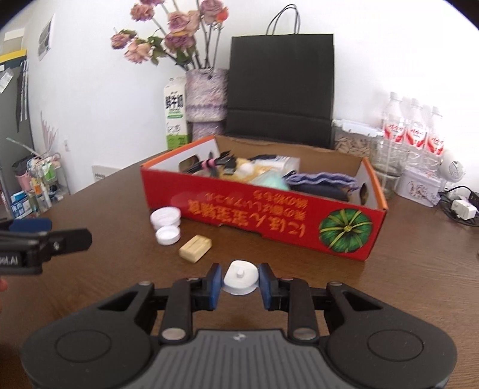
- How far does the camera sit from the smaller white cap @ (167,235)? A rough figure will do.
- About 26 centimeters.
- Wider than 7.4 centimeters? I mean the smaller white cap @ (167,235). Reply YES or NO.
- NO.
